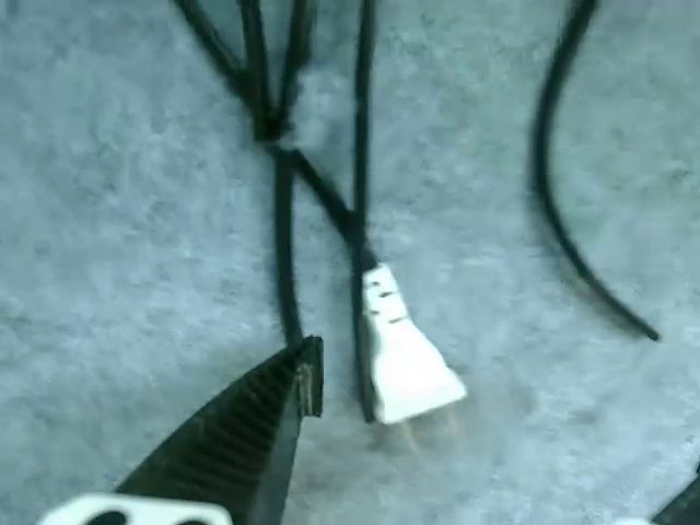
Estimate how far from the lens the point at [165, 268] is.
130 mm
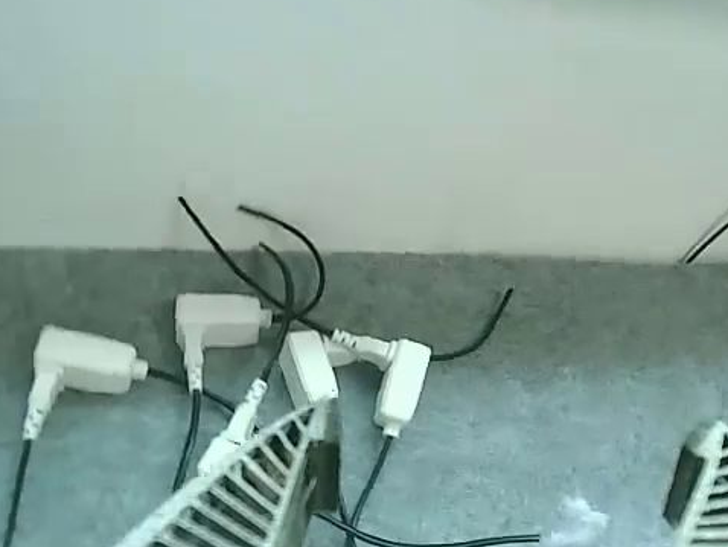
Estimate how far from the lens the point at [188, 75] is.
365 mm
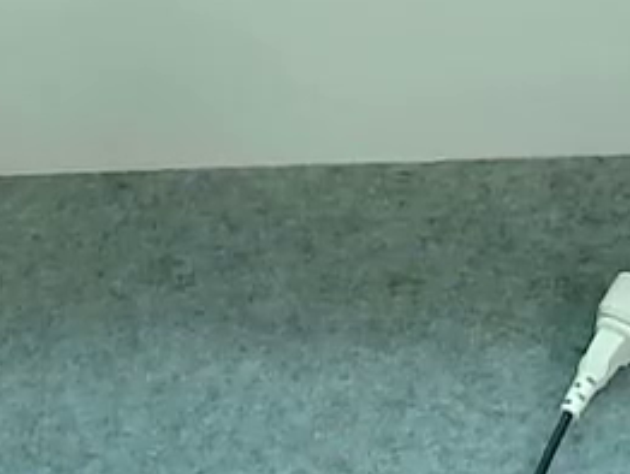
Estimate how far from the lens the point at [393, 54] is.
464 mm
